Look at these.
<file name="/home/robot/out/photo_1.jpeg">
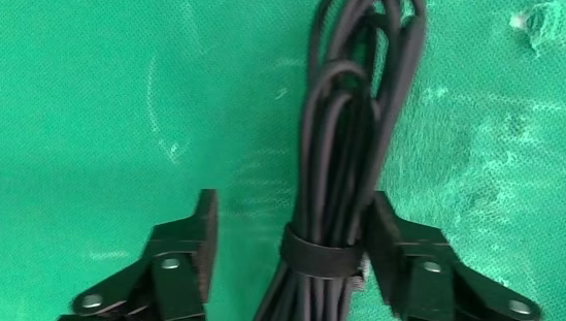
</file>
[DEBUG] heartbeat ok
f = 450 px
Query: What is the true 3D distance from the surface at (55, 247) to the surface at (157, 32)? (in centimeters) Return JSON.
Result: {"answer_cm": 10.5}
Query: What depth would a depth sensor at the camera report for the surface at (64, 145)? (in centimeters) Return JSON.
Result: {"answer_cm": 18.6}
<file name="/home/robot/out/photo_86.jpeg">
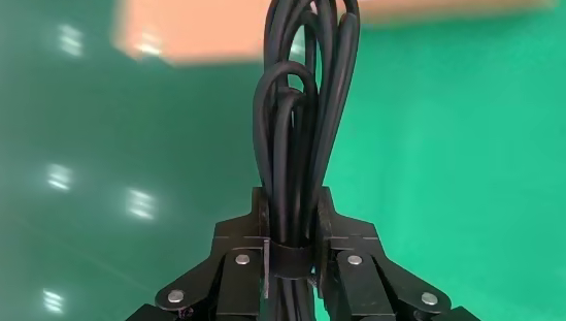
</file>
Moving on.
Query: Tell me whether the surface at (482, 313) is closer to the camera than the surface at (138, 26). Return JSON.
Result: {"answer": true}
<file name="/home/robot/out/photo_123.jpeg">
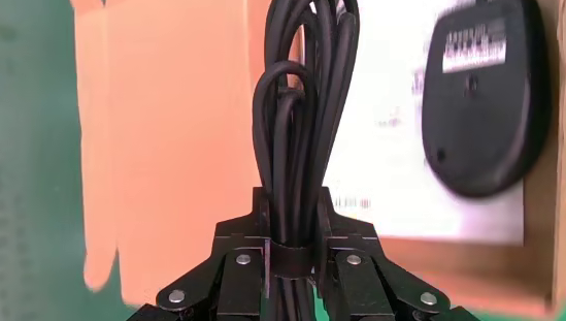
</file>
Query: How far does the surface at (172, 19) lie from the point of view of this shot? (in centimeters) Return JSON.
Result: {"answer_cm": 35.6}
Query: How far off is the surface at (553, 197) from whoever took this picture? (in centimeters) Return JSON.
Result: {"answer_cm": 23.4}
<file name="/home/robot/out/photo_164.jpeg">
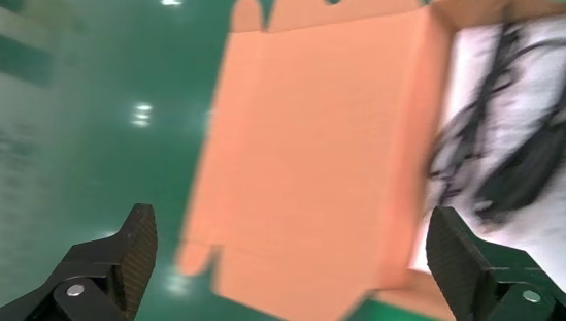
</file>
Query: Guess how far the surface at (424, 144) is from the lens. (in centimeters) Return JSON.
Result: {"answer_cm": 37.8}
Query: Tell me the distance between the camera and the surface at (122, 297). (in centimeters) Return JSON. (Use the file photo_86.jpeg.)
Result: {"answer_cm": 59.9}
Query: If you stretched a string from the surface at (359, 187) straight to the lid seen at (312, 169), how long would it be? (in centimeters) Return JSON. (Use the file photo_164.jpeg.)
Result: {"answer_cm": 6.2}
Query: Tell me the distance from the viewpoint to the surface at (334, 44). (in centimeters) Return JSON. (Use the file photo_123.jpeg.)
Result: {"answer_cm": 14.2}
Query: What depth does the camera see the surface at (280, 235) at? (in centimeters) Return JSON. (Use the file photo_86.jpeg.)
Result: {"answer_cm": 15.1}
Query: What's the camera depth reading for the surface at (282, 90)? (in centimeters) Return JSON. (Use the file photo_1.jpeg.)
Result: {"answer_cm": 17.2}
